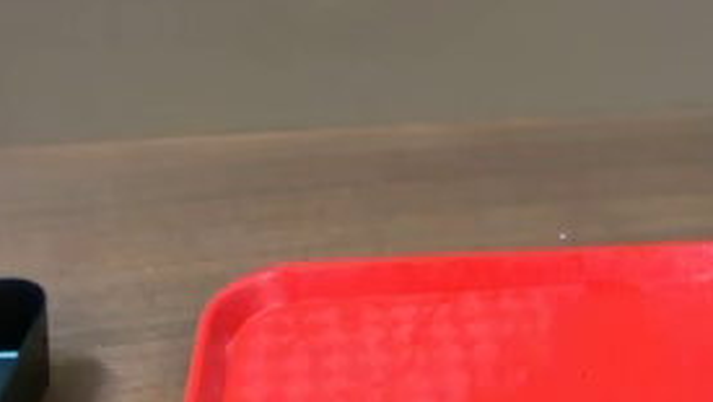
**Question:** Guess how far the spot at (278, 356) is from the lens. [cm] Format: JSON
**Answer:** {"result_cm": 38.8}

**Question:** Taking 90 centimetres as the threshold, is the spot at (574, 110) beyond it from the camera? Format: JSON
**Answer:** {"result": false}

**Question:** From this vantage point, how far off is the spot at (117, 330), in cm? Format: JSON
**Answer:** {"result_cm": 41.3}

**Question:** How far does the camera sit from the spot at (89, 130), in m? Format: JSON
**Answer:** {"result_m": 0.614}

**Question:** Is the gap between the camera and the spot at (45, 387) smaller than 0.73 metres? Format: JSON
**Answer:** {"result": true}

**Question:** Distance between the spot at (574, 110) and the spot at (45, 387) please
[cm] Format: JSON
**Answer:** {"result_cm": 43.1}

